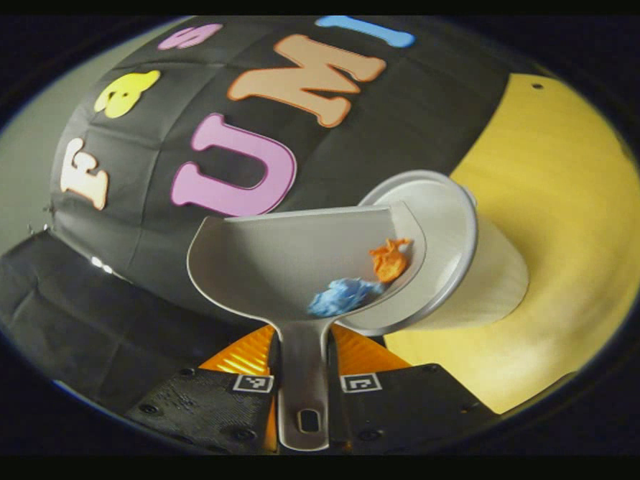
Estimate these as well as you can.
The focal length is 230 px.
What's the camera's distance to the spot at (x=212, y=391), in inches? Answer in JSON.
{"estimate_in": 2.2}

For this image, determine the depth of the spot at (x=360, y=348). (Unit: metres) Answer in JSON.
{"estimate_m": 0.098}

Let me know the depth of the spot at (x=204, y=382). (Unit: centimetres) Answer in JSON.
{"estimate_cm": 6.0}

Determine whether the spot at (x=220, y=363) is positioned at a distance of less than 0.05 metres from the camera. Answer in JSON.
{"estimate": false}

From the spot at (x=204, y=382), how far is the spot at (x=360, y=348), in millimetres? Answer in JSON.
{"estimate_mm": 73}

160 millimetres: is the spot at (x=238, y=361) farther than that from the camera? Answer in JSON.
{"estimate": false}

